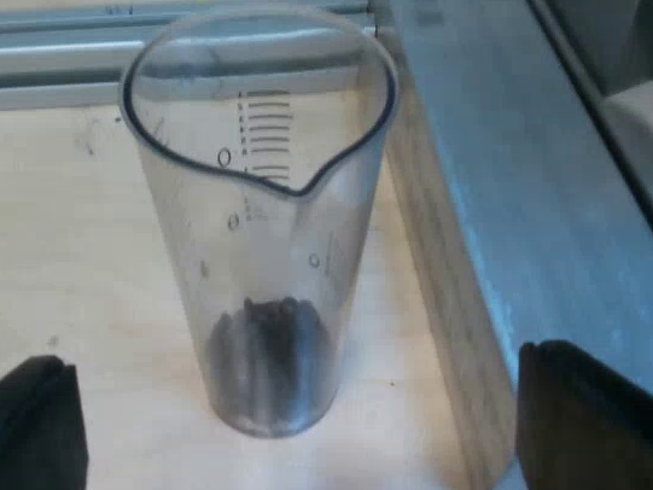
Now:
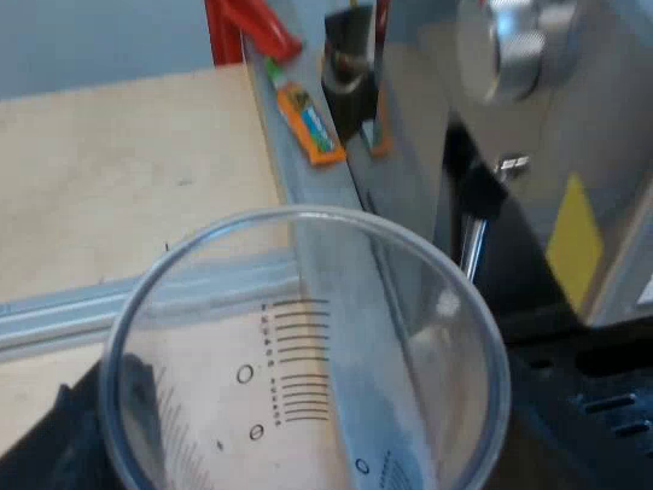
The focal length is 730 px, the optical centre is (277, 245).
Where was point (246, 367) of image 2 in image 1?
moved
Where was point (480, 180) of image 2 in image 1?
out of view
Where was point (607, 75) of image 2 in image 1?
out of view
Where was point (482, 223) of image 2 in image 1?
out of view
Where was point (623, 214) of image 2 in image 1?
out of view
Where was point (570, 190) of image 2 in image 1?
out of view
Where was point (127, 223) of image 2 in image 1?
out of view
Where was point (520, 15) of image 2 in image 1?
out of view
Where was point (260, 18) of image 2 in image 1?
out of view
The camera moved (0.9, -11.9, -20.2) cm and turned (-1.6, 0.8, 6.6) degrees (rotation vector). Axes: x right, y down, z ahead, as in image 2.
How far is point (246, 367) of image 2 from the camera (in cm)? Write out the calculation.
Match in image 1: it moved, so can't triangulate
Depth ≈ 13.9 cm
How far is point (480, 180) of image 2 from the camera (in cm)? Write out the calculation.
Match in image 1: out of view, so can't triangulate
Depth ≈ 32.5 cm
